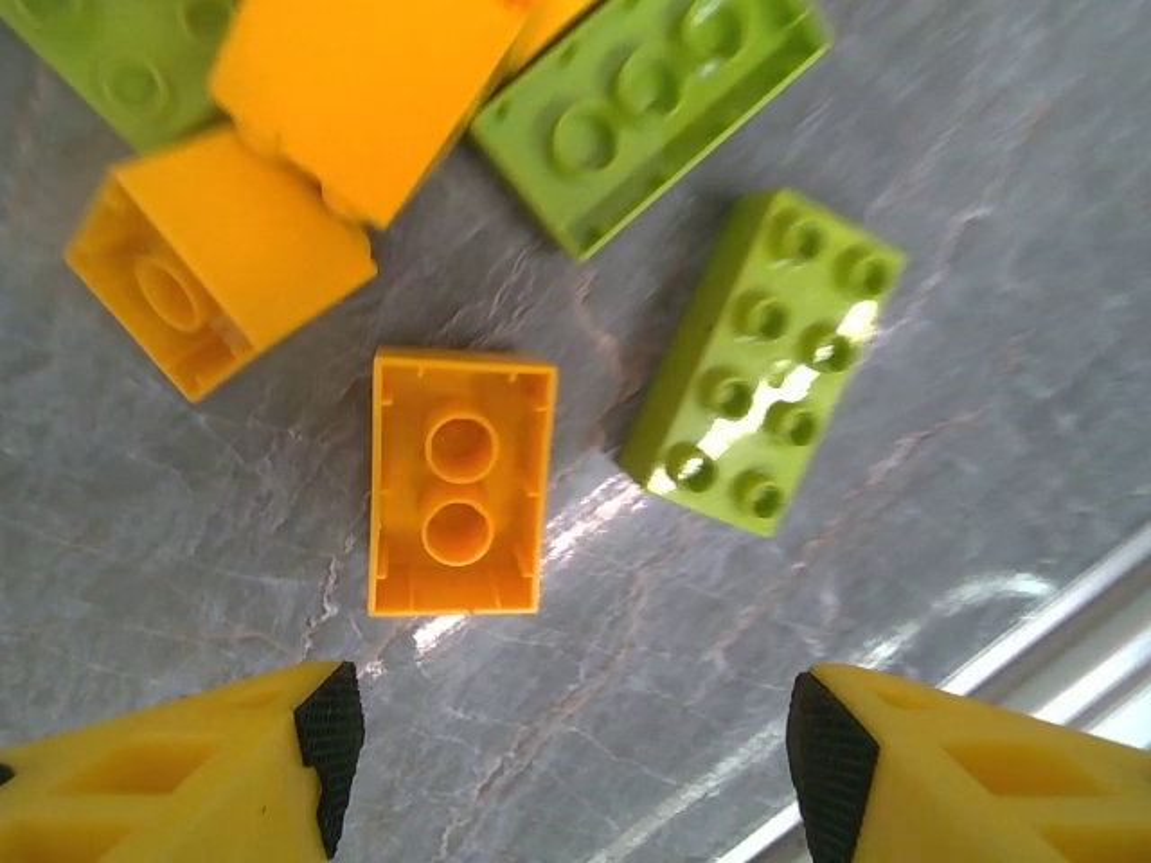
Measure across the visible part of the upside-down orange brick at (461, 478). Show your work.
Actual size ≈ 4.9 cm
Edges: (457, 614), (465, 352)
Size in pixels = √((465 − 457)² + (614 − 352)²) = 262 px
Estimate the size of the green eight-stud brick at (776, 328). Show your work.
Actual size ≈ 6.3 cm
Edges: (693, 509), (830, 212)
Size in pixels = √((830 − 693)² + (509 − 212)²) = 327 px
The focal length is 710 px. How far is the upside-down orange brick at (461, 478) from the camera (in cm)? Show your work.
Depth = focal length × actual size ÷ size in pixels = 710 × 4.9 ÷ 262 = 13.3 cm
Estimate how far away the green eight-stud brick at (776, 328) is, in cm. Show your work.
Depth = focal length × actual size ÷ size in pixels = 710 × 6.3 ÷ 327 = 13.7 cm
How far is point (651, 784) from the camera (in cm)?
18.0
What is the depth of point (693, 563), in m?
0.17
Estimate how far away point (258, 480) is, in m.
0.14
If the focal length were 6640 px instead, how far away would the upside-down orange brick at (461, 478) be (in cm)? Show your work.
Depth = focal length × actual size ÷ size in pixels = 6640 × 4.9 ÷ 262 = 124.2 cm
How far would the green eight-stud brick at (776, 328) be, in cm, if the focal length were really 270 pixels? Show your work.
Depth = focal length × actual size ÷ size in pixels = 270 × 6.3 ÷ 327 = 5.2 cm
